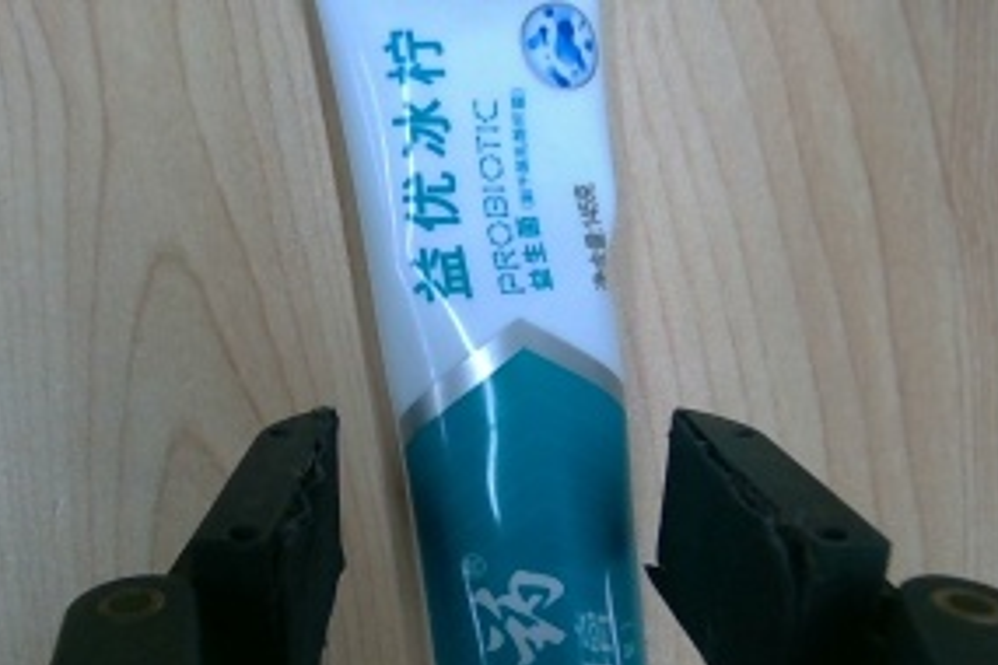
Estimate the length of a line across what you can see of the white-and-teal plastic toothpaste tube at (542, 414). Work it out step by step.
Physical size ~ 3.2 cm
Endpoints: (399, 426), (622, 408)
Size in the image = sqrt((622 - 399)**2 + (426 - 408)**2) = 224 px
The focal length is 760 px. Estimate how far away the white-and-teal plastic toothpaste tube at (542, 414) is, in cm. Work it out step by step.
Depth = focal length * physical size / size in the image = 760 * 3.2 / 224 = 10.9 cm
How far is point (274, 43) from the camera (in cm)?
11.7
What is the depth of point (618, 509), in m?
0.106
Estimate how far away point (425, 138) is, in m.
0.105
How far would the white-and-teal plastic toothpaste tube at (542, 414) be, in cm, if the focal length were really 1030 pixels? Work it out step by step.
Depth = focal length * physical size / size in the image = 1030 * 3.2 / 224 = 14.7 cm
